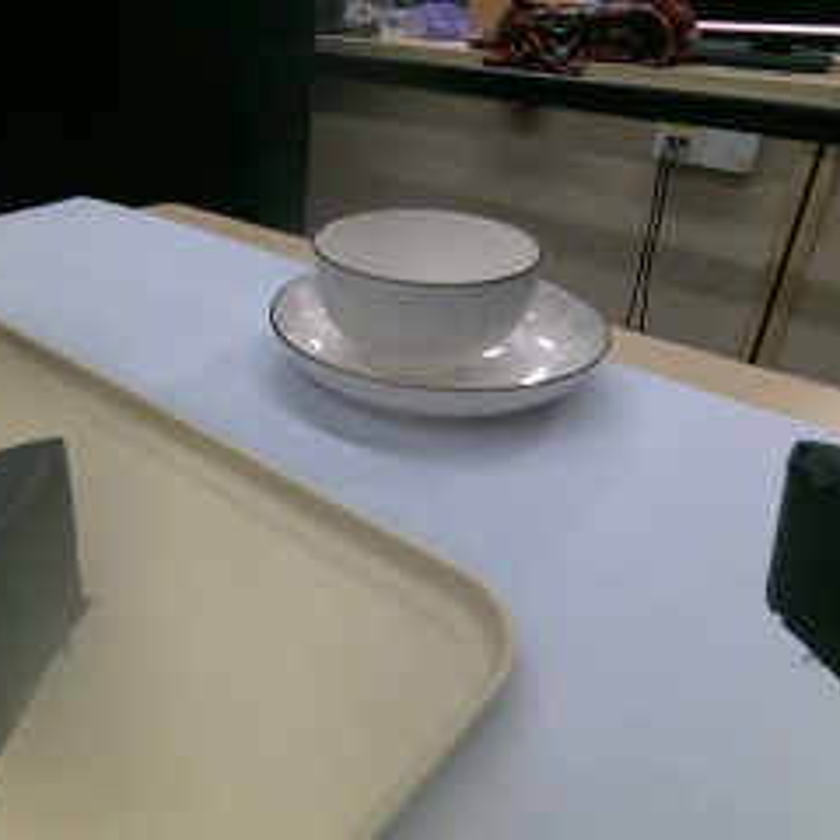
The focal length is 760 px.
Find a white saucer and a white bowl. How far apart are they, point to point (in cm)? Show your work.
White saucer: pixel (561, 341), depth: about 40.2 cm
White bowl: pixel (463, 264), depth: about 42.1 cm
Difference across the image: about 6.6 cm
Depth difference = 42.1 - 40.2 = 1.9 cm
Total distance = sqrt(difference across the image^2 + depth difference^2) = sqrt(6.6^2 + 1.9^2) = 6.9 cm
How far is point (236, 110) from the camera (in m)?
1.235
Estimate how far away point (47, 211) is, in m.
0.669
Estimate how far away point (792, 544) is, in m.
0.085
